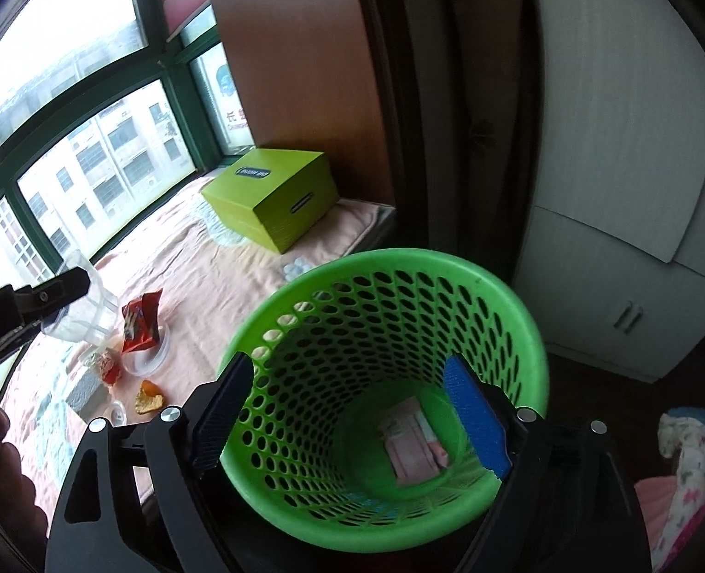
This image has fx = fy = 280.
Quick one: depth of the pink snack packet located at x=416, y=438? 34.8 centimetres
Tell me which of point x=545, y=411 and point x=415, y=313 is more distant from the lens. Point x=415, y=313
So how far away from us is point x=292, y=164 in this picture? 38.0 centimetres
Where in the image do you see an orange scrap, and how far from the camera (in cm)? x=148, y=400, 24.7 centimetres
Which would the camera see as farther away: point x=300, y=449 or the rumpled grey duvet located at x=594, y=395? I can't spot any rumpled grey duvet.
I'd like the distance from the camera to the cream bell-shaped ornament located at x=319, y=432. No cream bell-shaped ornament in view, so I can't say.
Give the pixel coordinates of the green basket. x=383, y=277
